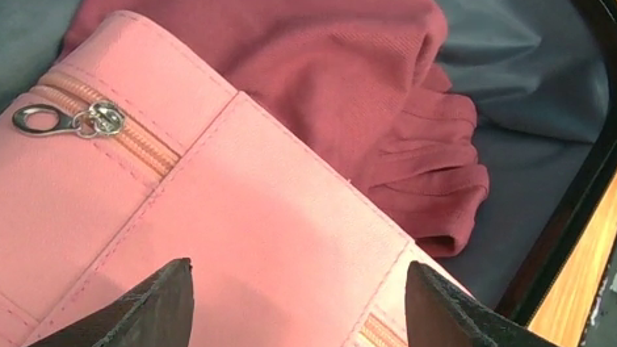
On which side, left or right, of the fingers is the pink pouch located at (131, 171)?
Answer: Left
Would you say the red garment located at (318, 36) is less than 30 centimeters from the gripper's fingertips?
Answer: Yes
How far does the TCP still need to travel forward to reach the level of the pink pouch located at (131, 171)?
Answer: 0.043 meters
